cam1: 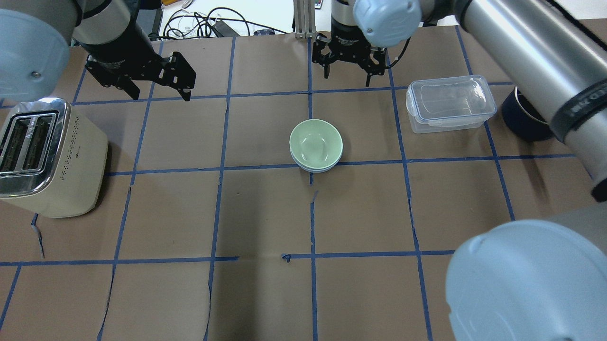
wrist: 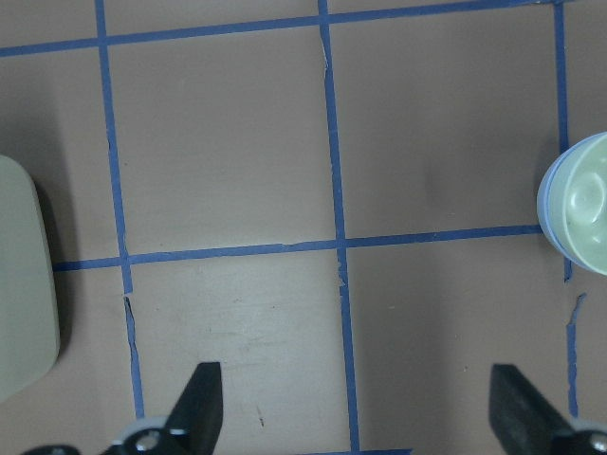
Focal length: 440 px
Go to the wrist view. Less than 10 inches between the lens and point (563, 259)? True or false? false
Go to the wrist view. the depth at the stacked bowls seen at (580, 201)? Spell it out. seventeen inches
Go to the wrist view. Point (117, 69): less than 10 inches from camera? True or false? false
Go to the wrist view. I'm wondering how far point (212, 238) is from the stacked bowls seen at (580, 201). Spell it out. fifteen inches
